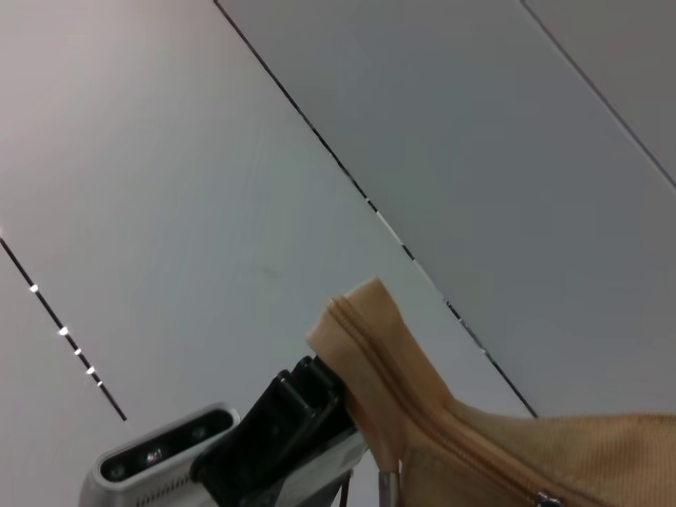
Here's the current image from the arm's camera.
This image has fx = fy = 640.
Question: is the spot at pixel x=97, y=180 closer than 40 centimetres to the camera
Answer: no

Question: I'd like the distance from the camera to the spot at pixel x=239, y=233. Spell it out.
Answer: eighty-two centimetres

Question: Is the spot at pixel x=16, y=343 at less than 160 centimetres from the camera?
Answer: yes

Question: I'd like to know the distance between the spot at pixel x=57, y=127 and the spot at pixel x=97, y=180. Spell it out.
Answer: nine centimetres

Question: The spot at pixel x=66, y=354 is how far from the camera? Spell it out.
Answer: seventy-five centimetres

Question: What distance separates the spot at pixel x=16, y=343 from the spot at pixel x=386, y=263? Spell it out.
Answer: forty-five centimetres

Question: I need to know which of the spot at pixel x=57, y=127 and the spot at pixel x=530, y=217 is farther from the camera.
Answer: the spot at pixel x=57, y=127

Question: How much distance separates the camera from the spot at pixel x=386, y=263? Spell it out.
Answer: eighty-five centimetres

